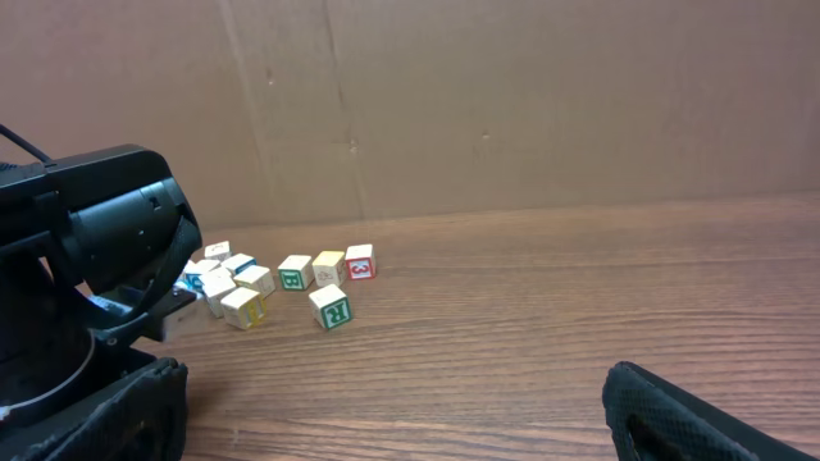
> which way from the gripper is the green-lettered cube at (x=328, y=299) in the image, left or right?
Left.
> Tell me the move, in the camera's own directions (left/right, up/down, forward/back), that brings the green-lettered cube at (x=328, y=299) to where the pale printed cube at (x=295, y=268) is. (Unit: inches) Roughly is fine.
Left 2 inches; up 1 inch; forward 3 inches.
